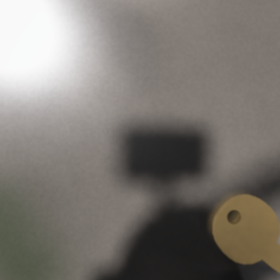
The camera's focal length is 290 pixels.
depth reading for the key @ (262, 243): 75mm.
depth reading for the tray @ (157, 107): 84mm.
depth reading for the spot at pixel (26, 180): 86mm.
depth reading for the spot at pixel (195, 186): 81mm.
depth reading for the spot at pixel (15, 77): 88mm.
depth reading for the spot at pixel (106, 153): 84mm.
